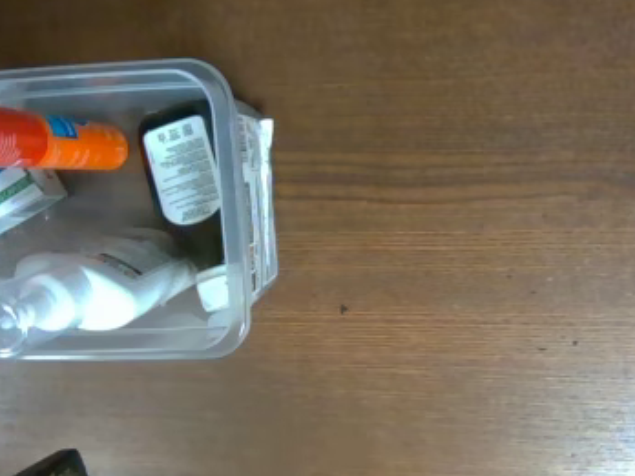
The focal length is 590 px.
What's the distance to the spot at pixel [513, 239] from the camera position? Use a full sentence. The distance from the camera to the spot at pixel [513, 239] comes out to 33.4cm.
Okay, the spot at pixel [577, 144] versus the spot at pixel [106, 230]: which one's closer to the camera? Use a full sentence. Between the spot at pixel [577, 144] and the spot at pixel [106, 230], the one that comes first in depth is the spot at pixel [577, 144].
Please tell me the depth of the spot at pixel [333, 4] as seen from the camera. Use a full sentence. From the viewpoint of this photo, the spot at pixel [333, 4] is 34.0cm away.
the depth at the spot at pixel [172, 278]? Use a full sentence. In camera coordinates, the spot at pixel [172, 278] has a depth of 32.3cm.
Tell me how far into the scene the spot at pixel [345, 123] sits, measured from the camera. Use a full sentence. The photo places the spot at pixel [345, 123] at a depth of 34.6cm.
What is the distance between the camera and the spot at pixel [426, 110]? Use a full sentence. The photo places the spot at pixel [426, 110] at a depth of 33.6cm.
